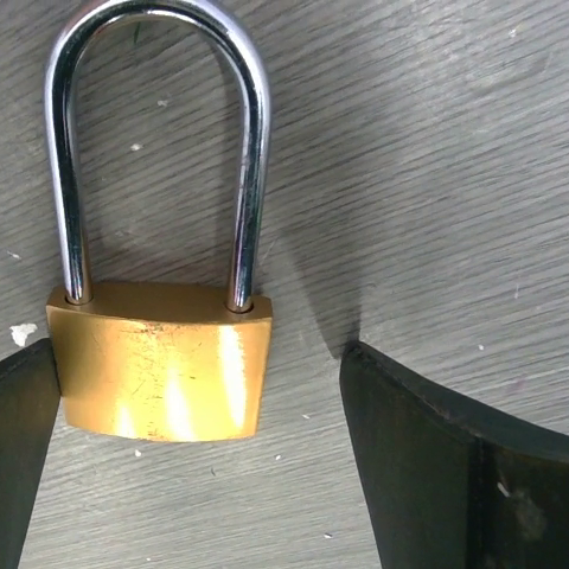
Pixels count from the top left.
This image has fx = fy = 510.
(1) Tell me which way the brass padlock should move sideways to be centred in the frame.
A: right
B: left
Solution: A
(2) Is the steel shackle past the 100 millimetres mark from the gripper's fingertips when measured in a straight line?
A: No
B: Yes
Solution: A
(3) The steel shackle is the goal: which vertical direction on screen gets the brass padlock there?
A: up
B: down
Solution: A
